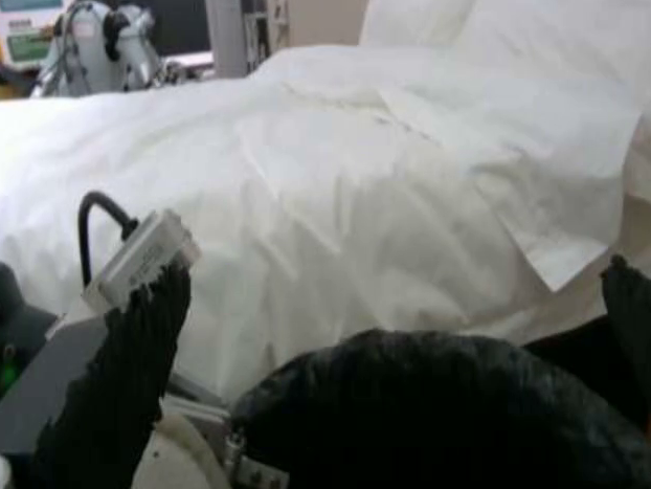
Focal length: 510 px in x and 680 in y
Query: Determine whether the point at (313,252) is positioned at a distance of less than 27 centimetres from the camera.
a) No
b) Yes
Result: a)
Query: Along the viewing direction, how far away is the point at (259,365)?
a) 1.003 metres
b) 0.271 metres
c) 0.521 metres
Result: c)
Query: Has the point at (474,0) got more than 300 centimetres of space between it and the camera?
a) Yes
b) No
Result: b)
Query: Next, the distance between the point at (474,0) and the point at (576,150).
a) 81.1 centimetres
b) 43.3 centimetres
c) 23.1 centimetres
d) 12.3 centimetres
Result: a)
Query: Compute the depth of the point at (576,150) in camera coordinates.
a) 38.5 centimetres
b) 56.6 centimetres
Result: b)
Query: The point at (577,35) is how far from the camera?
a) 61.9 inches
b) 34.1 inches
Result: b)
